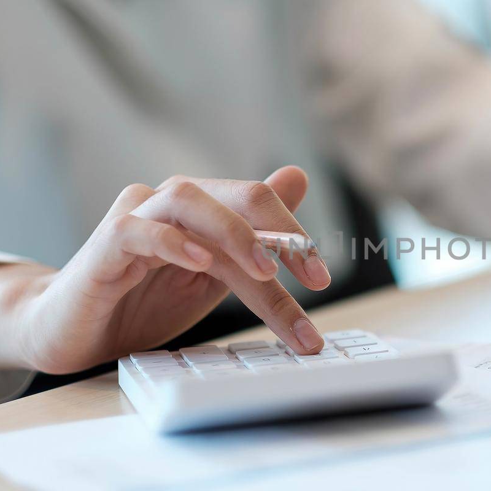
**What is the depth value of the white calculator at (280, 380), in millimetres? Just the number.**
476

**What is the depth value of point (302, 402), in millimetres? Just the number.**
481

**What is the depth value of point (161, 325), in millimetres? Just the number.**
622

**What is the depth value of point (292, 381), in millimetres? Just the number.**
475

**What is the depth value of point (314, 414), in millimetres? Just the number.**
493

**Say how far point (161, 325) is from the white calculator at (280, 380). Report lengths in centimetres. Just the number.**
16.7

